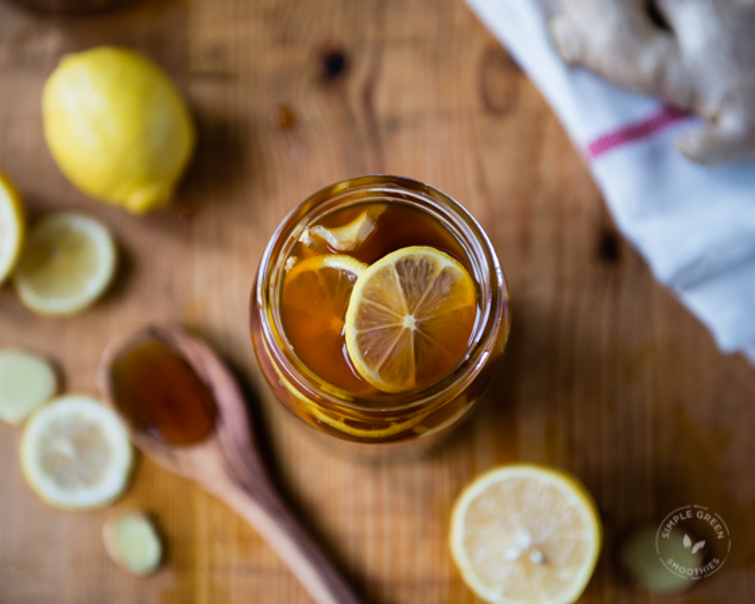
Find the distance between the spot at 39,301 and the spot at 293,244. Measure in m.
About 0.157 m.

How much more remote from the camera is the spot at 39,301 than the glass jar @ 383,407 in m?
About 0.123 m.

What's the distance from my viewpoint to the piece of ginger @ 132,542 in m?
About 0.455 m.

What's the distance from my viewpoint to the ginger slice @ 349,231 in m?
About 0.362 m.

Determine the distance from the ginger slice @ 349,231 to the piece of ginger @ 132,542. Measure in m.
About 0.191 m.

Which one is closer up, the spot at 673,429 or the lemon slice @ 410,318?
The lemon slice @ 410,318.

